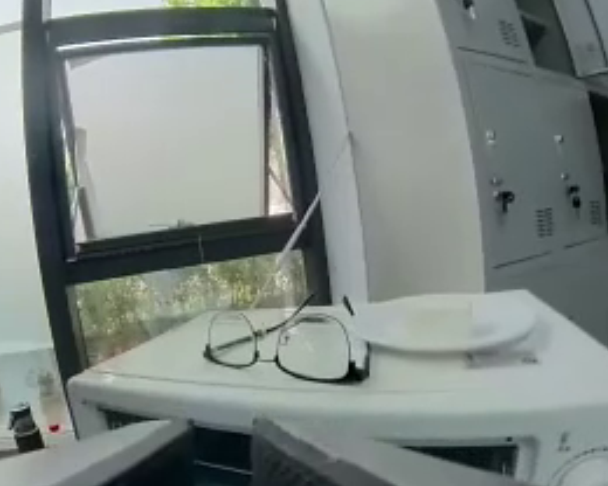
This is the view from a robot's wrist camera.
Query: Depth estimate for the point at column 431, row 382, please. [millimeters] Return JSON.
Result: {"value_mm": 205}
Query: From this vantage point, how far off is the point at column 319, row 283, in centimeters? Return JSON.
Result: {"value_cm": 131.4}
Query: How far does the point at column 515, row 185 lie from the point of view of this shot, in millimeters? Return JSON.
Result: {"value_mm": 725}
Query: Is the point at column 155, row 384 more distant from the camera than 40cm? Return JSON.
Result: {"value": false}
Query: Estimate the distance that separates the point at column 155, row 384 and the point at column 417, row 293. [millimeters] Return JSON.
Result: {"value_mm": 745}
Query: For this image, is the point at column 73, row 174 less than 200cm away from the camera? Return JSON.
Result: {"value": true}
